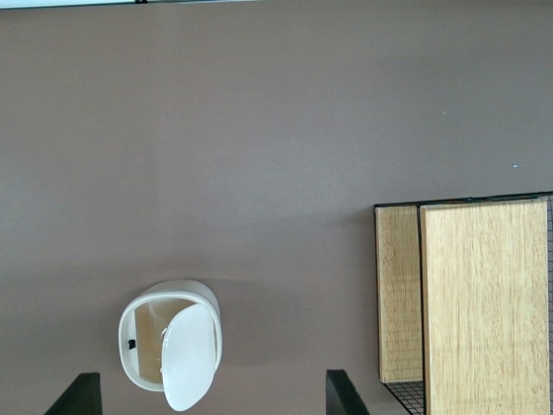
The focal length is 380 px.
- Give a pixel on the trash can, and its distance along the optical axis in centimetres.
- x=146, y=341, 50 cm
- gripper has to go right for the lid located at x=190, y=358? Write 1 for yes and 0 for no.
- 0
